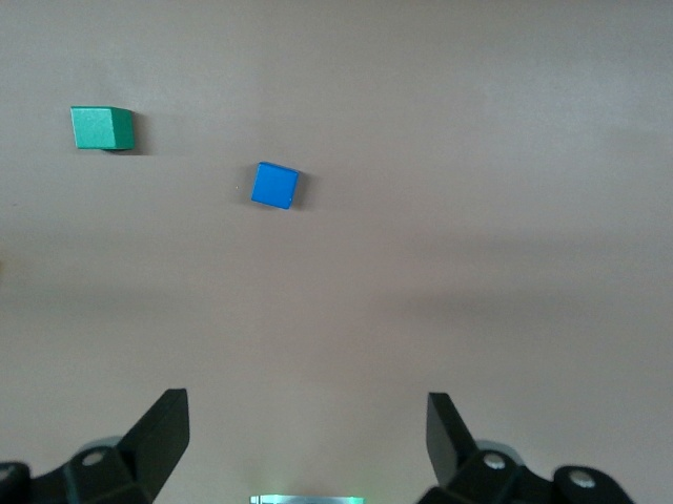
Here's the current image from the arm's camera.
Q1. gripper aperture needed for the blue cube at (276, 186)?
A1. Around 5.3 centimeters

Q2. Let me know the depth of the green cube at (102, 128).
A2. Around 48.2 centimeters

